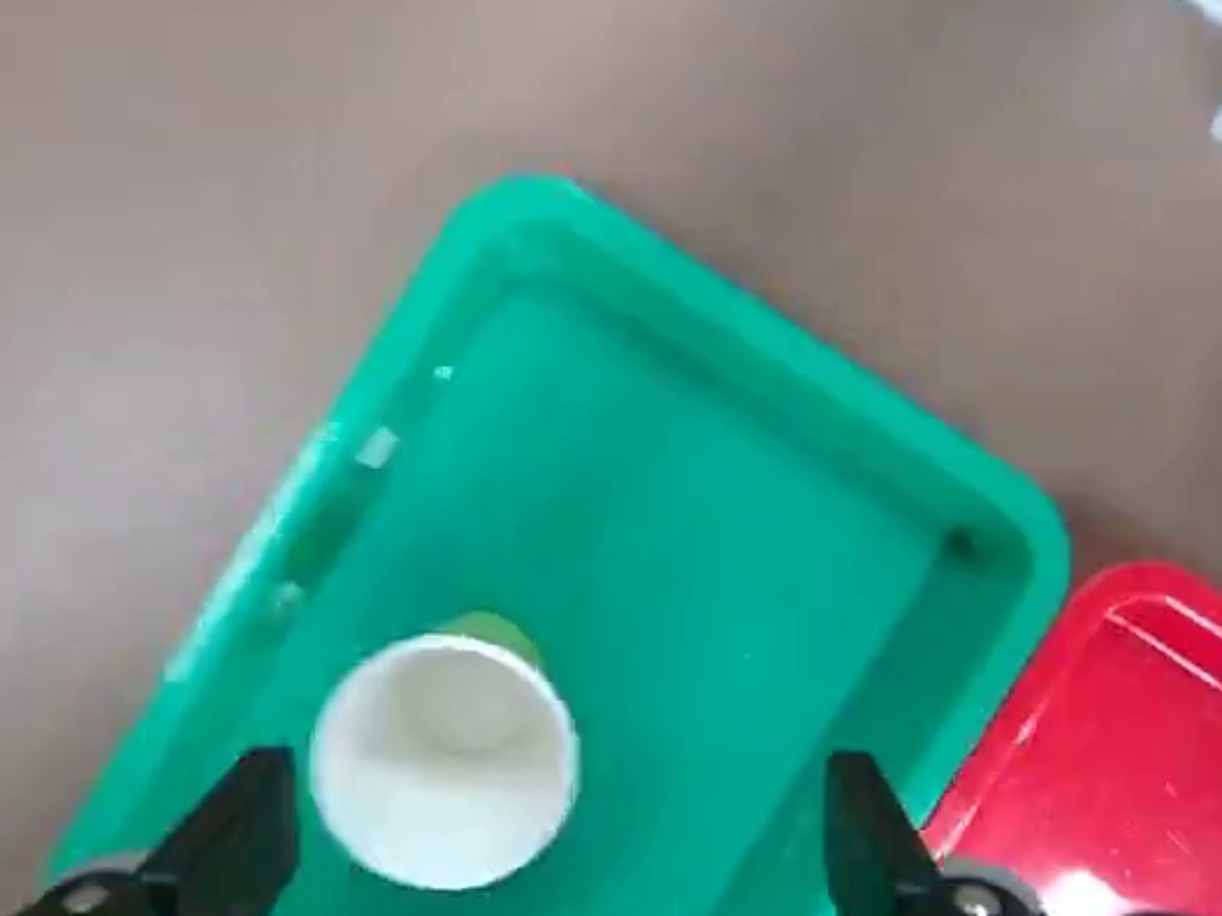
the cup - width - 3.0 inches
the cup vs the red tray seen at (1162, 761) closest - The cup
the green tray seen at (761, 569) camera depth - 14.0 inches
